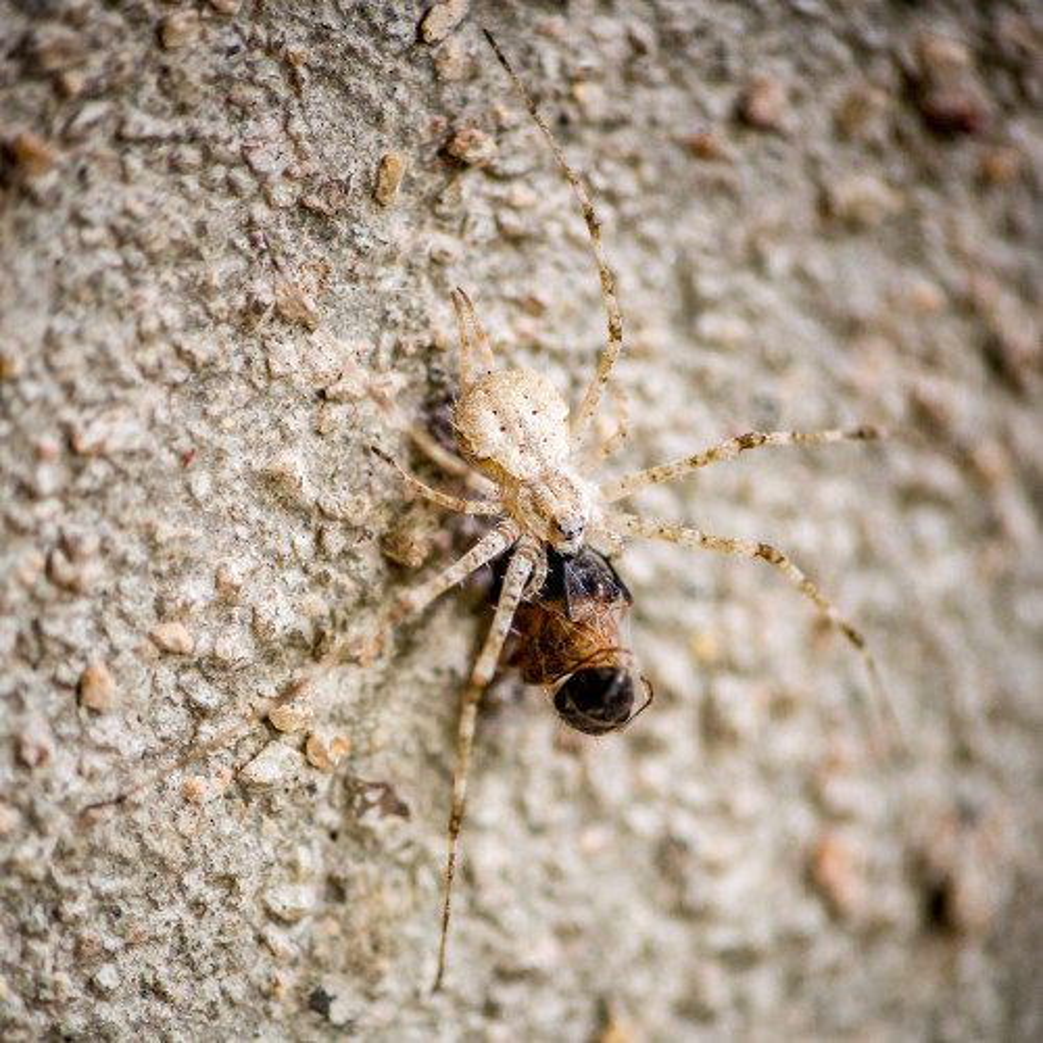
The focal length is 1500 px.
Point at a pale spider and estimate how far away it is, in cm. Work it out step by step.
Location: (530, 507)
Opposite edges: (439, 983), (589, 199)
Size in pixels = √((589 - 439)² + (983 - 199)²) = 798 px
Physical size ≈ 3.0 cm
Distance from the camera = focal length × physical size / size in pixels = 1500 × 3.0 / 798 = 5.6 cm
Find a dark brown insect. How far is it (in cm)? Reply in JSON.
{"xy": [578, 643], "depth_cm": 5.4}
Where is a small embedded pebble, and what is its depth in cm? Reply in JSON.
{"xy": [274, 766], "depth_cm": 5.3}
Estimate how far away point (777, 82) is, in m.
0.06
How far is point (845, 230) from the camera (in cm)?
6.4
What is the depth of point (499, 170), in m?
0.06
